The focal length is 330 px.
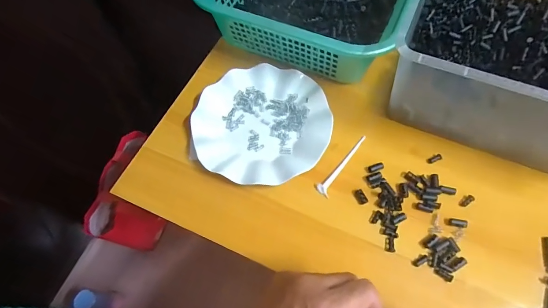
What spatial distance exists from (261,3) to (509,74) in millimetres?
391

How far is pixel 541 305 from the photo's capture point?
1.138 ft

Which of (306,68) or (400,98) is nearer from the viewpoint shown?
(400,98)

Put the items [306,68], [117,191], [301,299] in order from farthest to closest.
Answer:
1. [306,68]
2. [117,191]
3. [301,299]

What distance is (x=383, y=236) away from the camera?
38.4cm

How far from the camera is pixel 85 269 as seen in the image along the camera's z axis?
86.0cm

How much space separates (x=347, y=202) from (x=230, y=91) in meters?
0.225

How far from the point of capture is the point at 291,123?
17.73 inches

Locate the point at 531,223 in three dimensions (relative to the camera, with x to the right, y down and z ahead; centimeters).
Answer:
(30.6, 8.3, 38.8)

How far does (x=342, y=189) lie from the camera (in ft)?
1.348

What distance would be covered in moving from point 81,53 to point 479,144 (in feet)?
2.440

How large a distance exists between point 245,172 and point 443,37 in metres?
0.352

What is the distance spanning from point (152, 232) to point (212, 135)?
0.443 m

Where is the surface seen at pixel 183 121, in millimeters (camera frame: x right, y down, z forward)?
(-129, -46, 467)

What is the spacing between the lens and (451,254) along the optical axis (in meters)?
0.367

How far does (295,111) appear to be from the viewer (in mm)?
456

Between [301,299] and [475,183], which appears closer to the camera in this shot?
[301,299]

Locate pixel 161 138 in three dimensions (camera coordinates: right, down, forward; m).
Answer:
(-0.155, -0.021, 0.448)

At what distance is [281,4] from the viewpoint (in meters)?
0.533

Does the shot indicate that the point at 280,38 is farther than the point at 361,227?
Yes

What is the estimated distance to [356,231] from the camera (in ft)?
1.284

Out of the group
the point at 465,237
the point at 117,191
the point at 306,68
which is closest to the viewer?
the point at 465,237

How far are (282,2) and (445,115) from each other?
309mm
